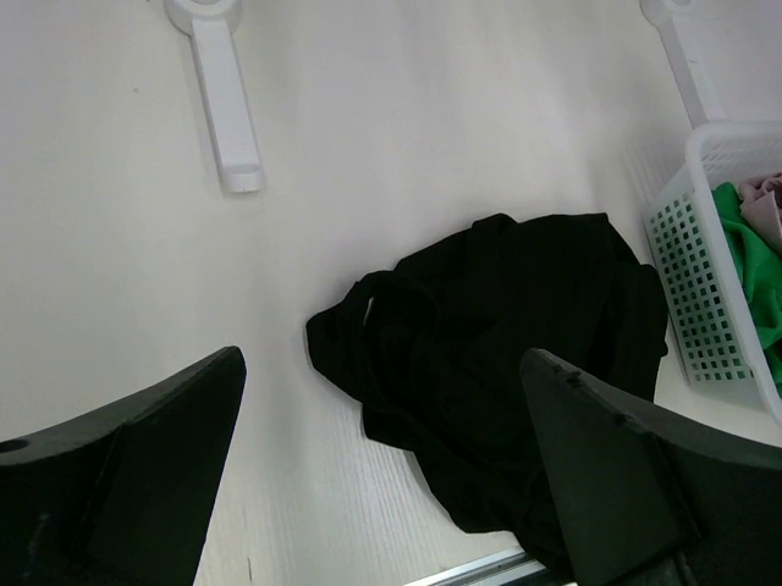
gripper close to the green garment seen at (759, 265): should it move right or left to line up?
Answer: right
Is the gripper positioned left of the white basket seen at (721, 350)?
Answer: yes
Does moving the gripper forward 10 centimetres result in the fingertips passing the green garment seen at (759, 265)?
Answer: no
